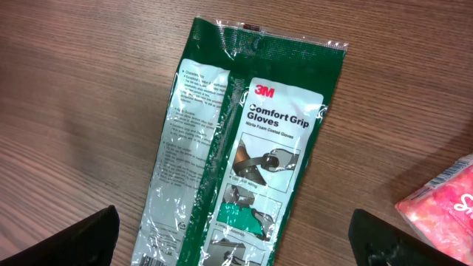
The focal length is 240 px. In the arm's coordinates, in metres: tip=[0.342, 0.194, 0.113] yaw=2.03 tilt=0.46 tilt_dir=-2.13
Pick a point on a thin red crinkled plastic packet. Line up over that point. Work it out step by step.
Thin red crinkled plastic packet: pixel (436, 210)
Going straight down, the gripper lands at: (268, 167)
Gap right in the image ≈ 0.117 m
Gap up in the image ≈ -0.019 m
Image right, in the arm's axes = (cos(yaw), sin(yaw)) = (cos(2.03), sin(2.03)) = (-0.443, 0.896)
Image up, in the arm's axes = (-sin(yaw), cos(yaw)) = (-0.896, -0.443)
Move = gap right × image right + gap up × image up = 0.117 × (-0.443, 0.896) + (-0.019) × (-0.896, -0.443) = (-0.035, 0.113) m
Target = tip + move = (0.342, 0.194) + (-0.035, 0.113) = (0.307, 0.307) m
Length of the move = √((-0.035)² + 0.113²) = 0.118 m
Lined up already (within 0.02 m)? 0.118 ≥ 0.02, so no
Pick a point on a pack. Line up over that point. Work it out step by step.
Pack: pixel (256, 73)
Going straight down, the gripper lands at: (268, 167)
Gap right in the image ≈ -0.011 m
Gap up in the image ≈ 0.081 m
Image right, in the arm's axes = (cos(yaw), sin(yaw)) = (cos(2.03), sin(2.03)) = (-0.443, 0.896)
Image up, in the arm's axes = (-sin(yaw), cos(yaw)) = (-0.896, -0.443)
Move = gap right × image right + gap up × image up = -0.011 × (-0.443, 0.896) + 0.081 × (-0.896, -0.443) = (-0.068, -0.046) m
Target = tip + move = (0.342, 0.194) + (-0.068, -0.046) = (0.274, 0.148) m
Length of the move = √((-0.068)² + (-0.046)²) = 0.082 m
Lined up already (within 0.02 m)? 0.082 ≥ 0.02, so no
